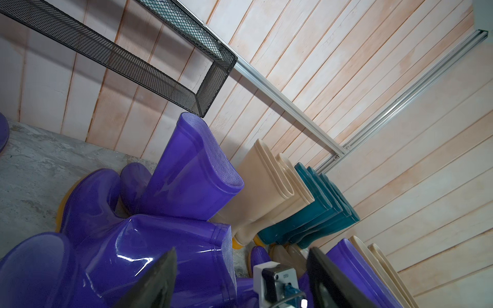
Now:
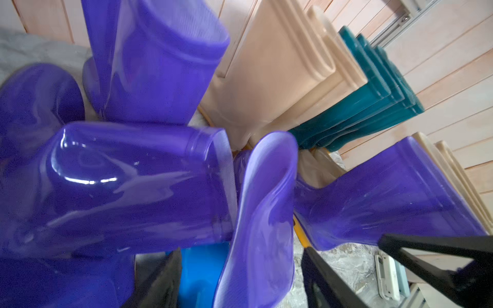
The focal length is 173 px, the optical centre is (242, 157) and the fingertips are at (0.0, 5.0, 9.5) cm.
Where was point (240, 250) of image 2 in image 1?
out of view
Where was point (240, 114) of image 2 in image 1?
[232, 213]
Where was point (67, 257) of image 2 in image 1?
out of view
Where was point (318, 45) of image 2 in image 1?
[283, 179]
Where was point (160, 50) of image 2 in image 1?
[211, 186]
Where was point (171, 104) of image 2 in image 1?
[206, 210]
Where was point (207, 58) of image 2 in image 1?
[233, 192]
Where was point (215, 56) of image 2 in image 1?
[236, 191]
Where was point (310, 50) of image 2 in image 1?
[279, 182]
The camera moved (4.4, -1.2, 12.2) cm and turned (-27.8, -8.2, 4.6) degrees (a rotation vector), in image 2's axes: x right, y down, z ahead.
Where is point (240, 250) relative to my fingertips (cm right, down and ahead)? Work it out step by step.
Same point in image 1: out of view, so can't triangulate
Estimated depth ≈ 14.3 cm
Right of the camera ≈ -0.1 cm
Down from the camera ≈ 7.2 cm
From the fingertips = (right, down, depth) - fingertips = (-0.1, 7.2, 14.3) - (0.0, 5.0, 9.5) = (-0.1, 2.2, 4.8) cm
Between the fingers? no
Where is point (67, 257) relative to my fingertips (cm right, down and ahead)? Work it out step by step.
Same point in image 1: out of view, so can't triangulate
Estimated depth ≈ 15.6 cm
Right of the camera ≈ -15.8 cm
Down from the camera ≈ 8.5 cm
From the fingertips = (right, down, depth) - fingertips = (-15.8, 8.5, 15.6) - (0.0, 5.0, 9.5) = (-15.8, 3.5, 6.1) cm
Between the fingers? no
